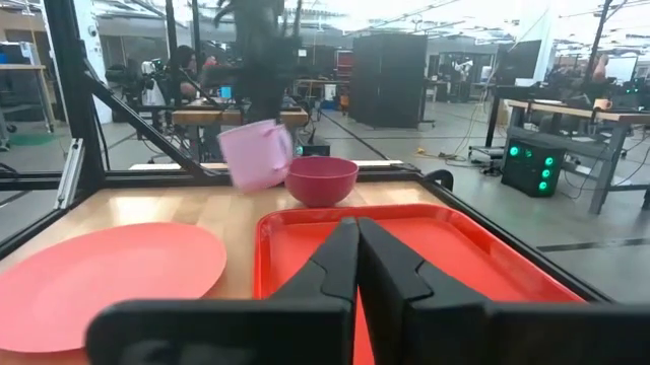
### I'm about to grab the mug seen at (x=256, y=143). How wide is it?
0.096 metres

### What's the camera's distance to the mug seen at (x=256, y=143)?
0.464 metres

